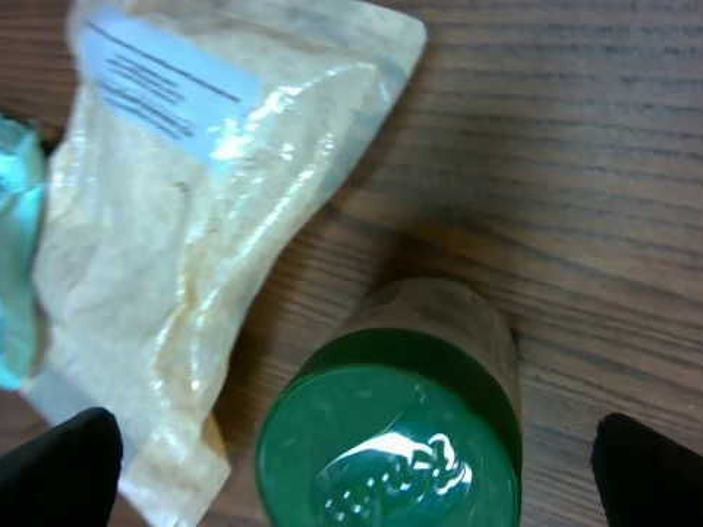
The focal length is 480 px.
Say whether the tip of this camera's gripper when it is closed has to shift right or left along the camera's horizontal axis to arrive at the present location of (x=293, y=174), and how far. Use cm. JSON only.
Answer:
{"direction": "left", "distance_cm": 2.1}

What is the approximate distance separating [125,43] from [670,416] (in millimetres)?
228

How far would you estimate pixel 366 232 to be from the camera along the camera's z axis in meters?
0.19

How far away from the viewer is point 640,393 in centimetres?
16.9

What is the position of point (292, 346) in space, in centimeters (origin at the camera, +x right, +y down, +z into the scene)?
(-2.5, 3.6, 20.7)

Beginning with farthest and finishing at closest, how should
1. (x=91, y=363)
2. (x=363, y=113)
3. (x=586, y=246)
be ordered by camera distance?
(x=91, y=363) > (x=586, y=246) > (x=363, y=113)

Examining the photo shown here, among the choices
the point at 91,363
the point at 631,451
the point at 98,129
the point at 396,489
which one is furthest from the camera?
the point at 91,363

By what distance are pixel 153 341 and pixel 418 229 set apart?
11.2 centimetres

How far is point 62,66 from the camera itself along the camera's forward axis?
0.693 ft

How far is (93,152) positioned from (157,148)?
0.05 m

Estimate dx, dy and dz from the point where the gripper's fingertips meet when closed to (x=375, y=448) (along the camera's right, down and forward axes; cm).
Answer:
(0.2, 0.7, 1.2)

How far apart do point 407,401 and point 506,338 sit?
7.8 cm

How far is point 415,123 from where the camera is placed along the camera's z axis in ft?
0.57

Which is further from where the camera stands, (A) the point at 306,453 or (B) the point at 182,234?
(B) the point at 182,234

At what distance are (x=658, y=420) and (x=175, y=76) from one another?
205 millimetres

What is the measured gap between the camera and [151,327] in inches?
7.37

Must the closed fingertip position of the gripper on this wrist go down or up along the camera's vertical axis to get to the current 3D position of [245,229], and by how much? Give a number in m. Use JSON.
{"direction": "up", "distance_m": 0.046}

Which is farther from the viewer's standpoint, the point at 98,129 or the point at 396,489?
the point at 98,129

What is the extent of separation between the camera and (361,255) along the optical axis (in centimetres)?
18.9

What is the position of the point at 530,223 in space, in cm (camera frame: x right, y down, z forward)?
(6.4, -1.4, 16.8)

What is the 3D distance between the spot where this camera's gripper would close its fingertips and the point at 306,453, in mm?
25

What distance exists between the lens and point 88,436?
0.276ft

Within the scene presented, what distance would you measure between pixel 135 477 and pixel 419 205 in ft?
0.57

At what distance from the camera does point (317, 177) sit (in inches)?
5.88

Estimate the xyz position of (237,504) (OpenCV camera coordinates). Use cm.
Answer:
(-5.6, 11.9, 23.5)

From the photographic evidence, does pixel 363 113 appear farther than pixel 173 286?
No

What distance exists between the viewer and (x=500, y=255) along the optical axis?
174 millimetres
